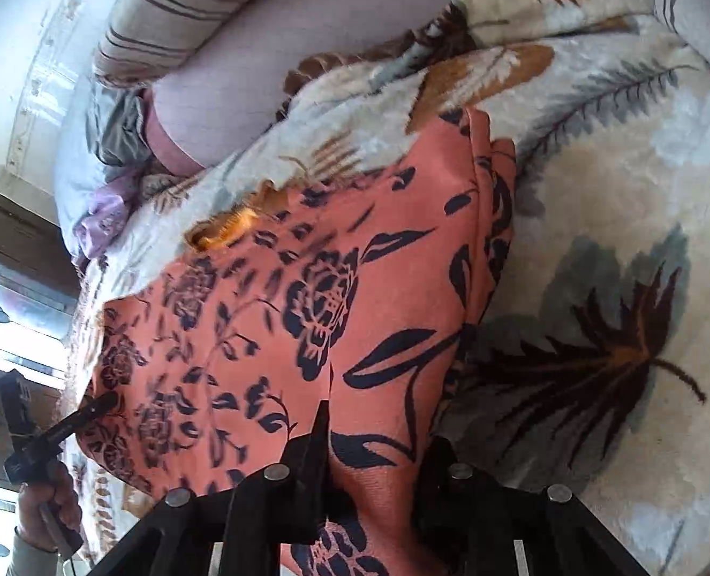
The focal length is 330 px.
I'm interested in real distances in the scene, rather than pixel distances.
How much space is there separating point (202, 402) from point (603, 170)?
316mm

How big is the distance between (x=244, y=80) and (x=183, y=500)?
0.465 meters

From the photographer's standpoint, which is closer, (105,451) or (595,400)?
(595,400)

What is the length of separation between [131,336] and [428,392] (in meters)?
0.388

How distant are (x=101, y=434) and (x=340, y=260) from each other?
362 millimetres

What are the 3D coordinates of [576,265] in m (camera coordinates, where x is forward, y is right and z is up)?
(0.141, 0.113, 0.014)

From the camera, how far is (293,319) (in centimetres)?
19.0

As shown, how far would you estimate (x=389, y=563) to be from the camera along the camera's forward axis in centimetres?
6.7

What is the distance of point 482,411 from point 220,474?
6.86 inches

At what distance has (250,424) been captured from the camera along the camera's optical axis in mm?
184

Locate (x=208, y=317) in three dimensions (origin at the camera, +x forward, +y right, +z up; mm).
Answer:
(250, -120, -22)

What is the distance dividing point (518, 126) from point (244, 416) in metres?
0.272

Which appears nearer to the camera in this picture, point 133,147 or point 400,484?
point 400,484

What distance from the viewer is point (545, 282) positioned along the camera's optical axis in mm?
148

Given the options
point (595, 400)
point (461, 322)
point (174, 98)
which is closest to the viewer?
point (461, 322)

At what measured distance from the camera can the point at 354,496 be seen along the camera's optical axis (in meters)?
0.078

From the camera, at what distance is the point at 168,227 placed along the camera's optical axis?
1.504 feet

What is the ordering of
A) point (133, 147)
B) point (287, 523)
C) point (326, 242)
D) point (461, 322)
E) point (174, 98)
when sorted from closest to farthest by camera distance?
point (287, 523), point (461, 322), point (326, 242), point (174, 98), point (133, 147)

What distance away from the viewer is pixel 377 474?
2.99 inches

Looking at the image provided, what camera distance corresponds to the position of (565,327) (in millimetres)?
135

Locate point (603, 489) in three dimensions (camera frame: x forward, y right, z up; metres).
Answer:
(0.093, 0.110, -0.085)

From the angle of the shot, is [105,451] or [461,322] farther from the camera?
[105,451]

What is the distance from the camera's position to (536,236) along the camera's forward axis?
0.522ft
